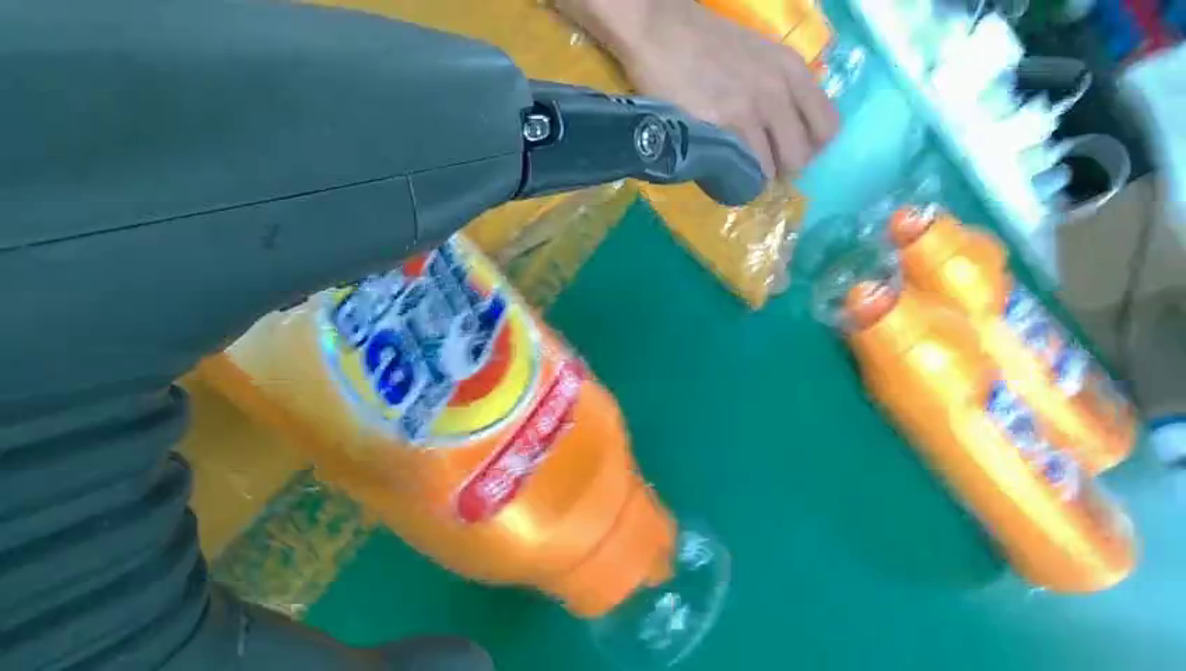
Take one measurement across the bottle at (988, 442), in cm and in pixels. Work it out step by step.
Actual size: about 27.3 cm
Edge pixels: (838, 257), (1105, 587)
Apparent size = sqrt((1105 - 838)^2 + (587 - 257)^2) = 424 px
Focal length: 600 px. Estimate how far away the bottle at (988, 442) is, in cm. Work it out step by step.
Depth = focal length * actual size / apparent size = 600 * 27.3 / 424 = 38.6 cm
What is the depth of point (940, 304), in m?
0.402
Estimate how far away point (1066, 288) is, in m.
0.685
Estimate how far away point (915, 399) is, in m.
0.371
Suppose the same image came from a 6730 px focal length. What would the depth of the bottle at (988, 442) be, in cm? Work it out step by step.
Depth = focal length * actual size / apparent size = 6730 * 27.3 / 424 = 433.3 cm
